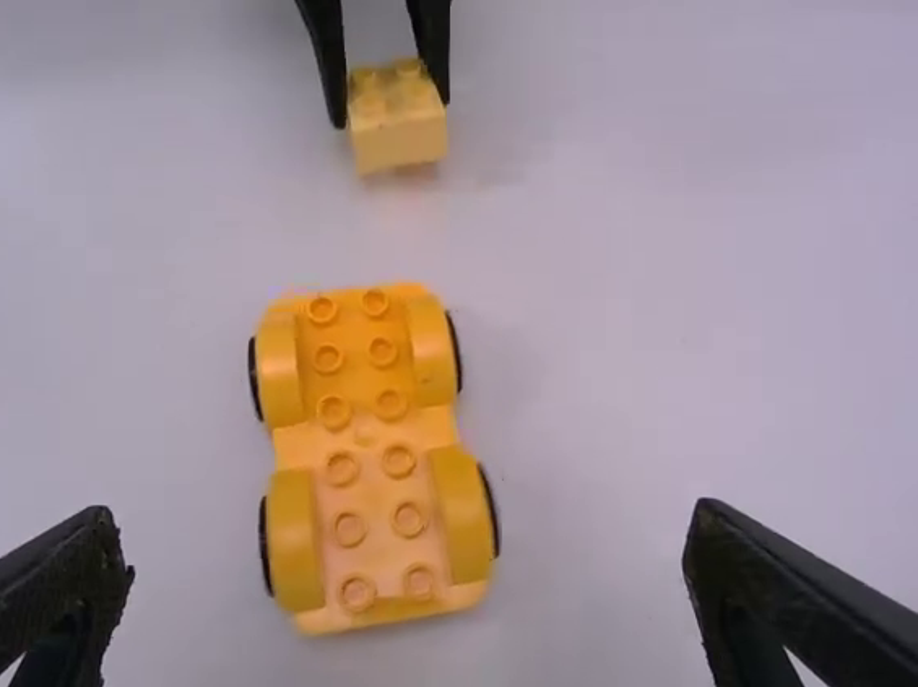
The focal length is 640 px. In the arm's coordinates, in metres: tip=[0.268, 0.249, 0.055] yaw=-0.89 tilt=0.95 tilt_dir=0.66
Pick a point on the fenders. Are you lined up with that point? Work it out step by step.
Fenders: at (294, 541)
Where the gripper would land if it went straight down: (398, 584)
Gap right in the image ≈ -0.024 m
Gap up in the image ≈ 0.008 m
Image right, in the arm's axes = (cos(yaw), sin(yaw)) = (cos(-0.89), sin(-0.89)) = (0.629, -0.777)
Image up, in the arm's axes = (-sin(yaw), cos(yaw)) = (0.777, 0.629)
Move = gap right * image right + gap up * image up = -0.024 * (0.629, -0.777) + 0.008 * (0.777, 0.629) = (-0.009, 0.024) m
New position = tip + move = (0.268, 0.249) + (-0.009, 0.024) = (0.259, 0.273) m
Length of the move = sqrt((-0.009)^2 + 0.024^2) = 0.026 m
Lined up (within 0.02 m)? 0.026 >= 0.02, so no
